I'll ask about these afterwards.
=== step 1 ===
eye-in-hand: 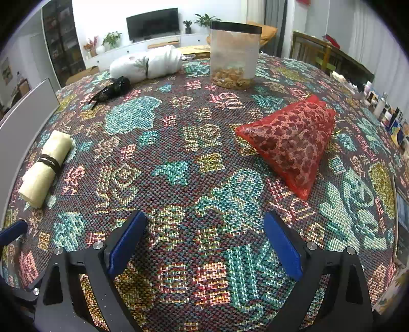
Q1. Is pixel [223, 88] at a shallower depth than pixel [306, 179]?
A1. No

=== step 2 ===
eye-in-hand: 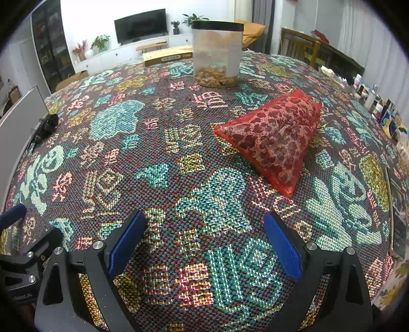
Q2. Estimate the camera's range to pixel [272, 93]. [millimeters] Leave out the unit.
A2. 236

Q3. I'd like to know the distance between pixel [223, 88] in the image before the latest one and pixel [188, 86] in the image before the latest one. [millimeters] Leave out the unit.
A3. 61

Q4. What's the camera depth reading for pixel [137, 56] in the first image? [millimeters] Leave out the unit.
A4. 230

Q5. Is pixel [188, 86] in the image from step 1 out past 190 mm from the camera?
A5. Yes

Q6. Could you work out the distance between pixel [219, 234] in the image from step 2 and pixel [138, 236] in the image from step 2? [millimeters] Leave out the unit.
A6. 56

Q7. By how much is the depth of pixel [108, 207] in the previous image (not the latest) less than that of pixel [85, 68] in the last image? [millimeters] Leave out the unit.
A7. 1661

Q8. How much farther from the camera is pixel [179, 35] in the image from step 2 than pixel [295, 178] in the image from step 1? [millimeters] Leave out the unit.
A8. 1754

